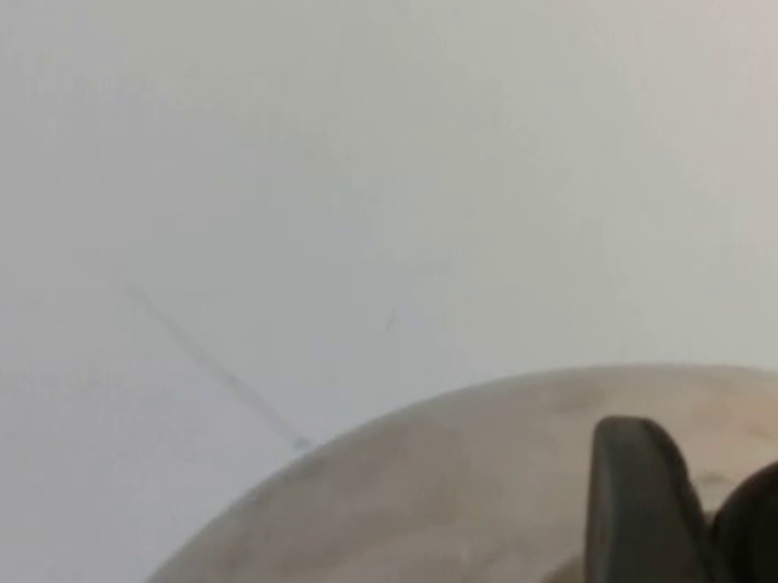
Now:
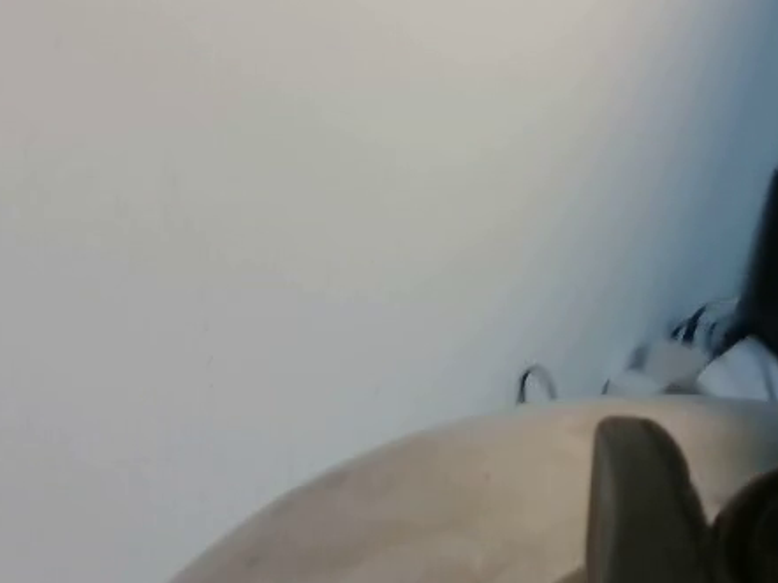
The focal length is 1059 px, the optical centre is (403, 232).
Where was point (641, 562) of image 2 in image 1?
on the gripper
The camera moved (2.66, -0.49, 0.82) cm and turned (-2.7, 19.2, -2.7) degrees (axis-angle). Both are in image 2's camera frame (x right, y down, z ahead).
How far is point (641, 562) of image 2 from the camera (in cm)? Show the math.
Match in image 1: it moves with the camera, so can't triangulate
Depth: about 8.1 cm
